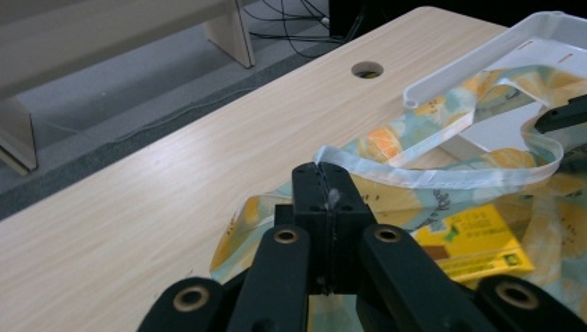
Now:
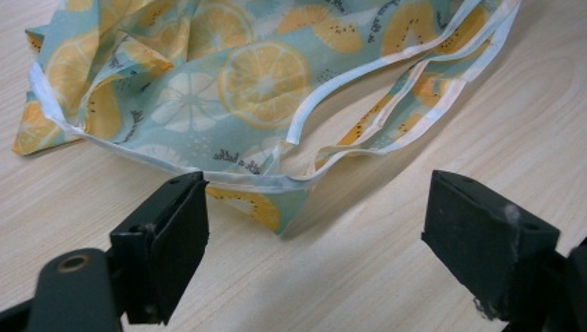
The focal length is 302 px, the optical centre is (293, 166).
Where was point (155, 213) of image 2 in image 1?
on the gripper
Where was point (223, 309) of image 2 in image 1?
out of view
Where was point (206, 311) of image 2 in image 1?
out of view
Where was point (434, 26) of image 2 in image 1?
out of view
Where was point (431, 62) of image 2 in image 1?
out of view
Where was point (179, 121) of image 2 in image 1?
out of view
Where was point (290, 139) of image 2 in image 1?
out of view
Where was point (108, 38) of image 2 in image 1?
out of view
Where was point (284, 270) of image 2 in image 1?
out of view
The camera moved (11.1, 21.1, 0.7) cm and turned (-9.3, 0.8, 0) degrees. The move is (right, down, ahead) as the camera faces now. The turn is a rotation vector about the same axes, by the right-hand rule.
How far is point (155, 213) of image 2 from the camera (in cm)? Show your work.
Match in image 1: it moves with the camera, so can't triangulate
Depth by eye ≈ 7.0 cm
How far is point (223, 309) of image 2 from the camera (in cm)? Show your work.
Match in image 1: out of view, so can't triangulate
Depth by eye ≈ 13.2 cm
